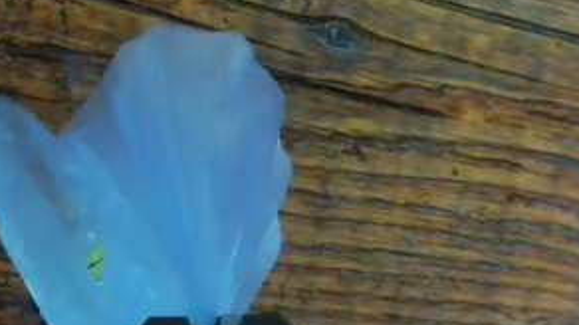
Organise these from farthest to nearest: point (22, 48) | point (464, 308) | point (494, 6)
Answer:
point (464, 308) > point (494, 6) > point (22, 48)

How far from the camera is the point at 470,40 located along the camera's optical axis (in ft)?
2.56

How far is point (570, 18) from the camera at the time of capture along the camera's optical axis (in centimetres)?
78.8

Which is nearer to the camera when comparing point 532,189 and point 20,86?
point 20,86

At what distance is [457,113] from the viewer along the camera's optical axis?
0.79 meters

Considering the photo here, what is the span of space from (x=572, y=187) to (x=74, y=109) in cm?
44.1

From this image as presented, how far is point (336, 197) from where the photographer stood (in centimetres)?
79.0

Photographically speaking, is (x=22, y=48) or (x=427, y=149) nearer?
(x=22, y=48)

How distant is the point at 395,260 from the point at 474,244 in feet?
0.24

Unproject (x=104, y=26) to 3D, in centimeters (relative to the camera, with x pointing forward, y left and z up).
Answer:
(73.3, 15.5, 11.3)

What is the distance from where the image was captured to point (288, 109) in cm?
76.7

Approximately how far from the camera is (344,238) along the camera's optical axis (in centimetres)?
79.9

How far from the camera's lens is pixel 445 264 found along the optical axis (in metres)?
0.82

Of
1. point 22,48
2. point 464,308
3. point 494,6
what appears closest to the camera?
point 22,48

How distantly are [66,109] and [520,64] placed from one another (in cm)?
39.2

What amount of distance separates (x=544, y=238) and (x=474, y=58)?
0.17m

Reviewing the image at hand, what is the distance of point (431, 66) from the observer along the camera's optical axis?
2.557 ft

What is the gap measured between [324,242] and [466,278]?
0.13 m

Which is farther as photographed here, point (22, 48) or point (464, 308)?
point (464, 308)

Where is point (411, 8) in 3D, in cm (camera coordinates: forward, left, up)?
(76.7, -10.4, 13.1)

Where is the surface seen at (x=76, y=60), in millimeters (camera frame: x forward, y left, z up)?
(734, 178, 85)

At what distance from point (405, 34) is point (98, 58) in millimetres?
263

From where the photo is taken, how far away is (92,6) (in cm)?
72.8
